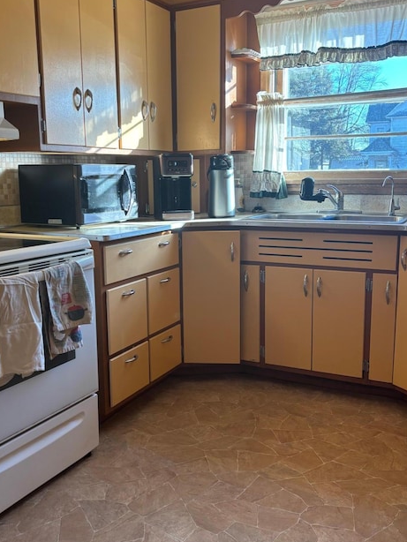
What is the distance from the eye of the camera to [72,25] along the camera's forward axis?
8.34 feet

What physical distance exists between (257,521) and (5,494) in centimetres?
88

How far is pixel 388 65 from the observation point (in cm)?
326

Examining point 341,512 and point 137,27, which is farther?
point 137,27

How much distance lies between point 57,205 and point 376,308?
5.52ft

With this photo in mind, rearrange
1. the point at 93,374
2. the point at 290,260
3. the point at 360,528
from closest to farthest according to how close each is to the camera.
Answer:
the point at 360,528
the point at 93,374
the point at 290,260

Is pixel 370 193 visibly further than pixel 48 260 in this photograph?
Yes

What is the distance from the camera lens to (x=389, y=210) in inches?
125

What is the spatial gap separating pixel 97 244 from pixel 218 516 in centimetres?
121

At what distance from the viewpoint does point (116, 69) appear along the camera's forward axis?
2.88 metres

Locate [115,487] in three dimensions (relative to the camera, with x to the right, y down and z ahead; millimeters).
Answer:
(-342, 837, 2074)

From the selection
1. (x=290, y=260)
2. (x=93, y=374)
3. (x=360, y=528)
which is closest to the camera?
(x=360, y=528)

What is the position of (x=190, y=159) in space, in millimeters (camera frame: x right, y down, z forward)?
(-77, -639, 3079)

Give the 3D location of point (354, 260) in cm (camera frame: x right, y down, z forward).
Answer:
(77, -5, 281)

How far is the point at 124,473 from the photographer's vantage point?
217 centimetres

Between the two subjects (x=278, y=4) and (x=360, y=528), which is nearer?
(x=360, y=528)

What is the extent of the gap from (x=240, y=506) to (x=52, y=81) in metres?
1.98

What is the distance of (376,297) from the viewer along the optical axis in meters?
2.78

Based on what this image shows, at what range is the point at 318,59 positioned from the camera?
3.24 metres

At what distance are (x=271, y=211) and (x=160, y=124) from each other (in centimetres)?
92

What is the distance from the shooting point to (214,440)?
244 centimetres

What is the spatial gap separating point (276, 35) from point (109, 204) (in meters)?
1.57

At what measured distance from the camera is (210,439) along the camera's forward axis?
2.45 metres
